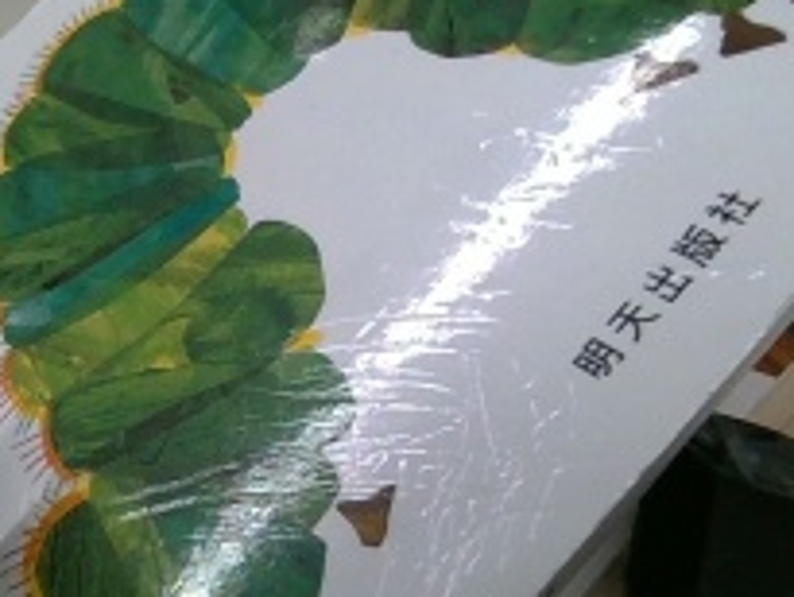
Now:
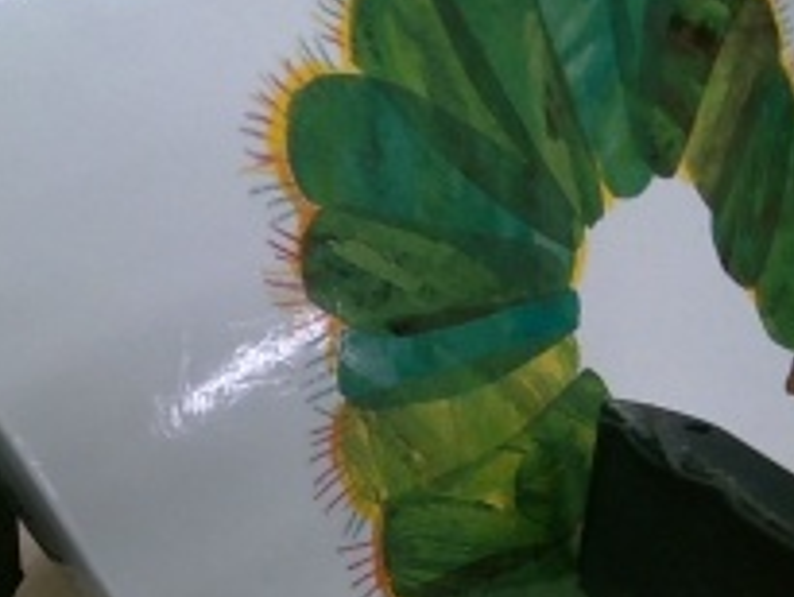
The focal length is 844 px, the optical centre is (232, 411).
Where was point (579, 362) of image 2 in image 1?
[246, 222]
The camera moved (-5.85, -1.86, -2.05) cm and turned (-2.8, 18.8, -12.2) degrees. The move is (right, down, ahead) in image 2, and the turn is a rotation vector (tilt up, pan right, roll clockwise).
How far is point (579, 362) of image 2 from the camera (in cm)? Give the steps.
Same point in image 1: (246, 222)
Lens distortion: small
Without the rotation = (246, 222) rotated by (2.8, -18.8, 12.2) degrees = (9, 146)
Parallax in x = 9 - 579 = -570 px
Pixels from centre = 9 - 232 = -223 px
Depth = (focal length * move right - pixels from centre * move ahead) / parallax = (844 * (-5.85) - (-223) * (-2.05)) / (-570) = (-4937.4 - 457.15) / (-570) = -5394.55 / (-570) = 9.5 cm
